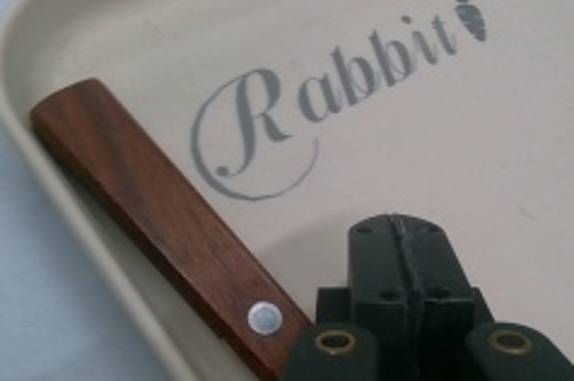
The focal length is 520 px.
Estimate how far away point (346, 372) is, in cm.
6.5
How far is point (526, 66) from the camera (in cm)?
15.2
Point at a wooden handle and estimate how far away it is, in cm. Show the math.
Position in the image: (88, 129)
Edges: (146, 253), (203, 201)
Size in pixels = sqrt((203 - 146)^2 + (253 - 201)^2) = 77 px
Real size ≈ 1.4 cm
Depth = focal length * real size / size in pixels = 520 * 1.4 / 77 = 9.5 cm
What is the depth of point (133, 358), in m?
0.10
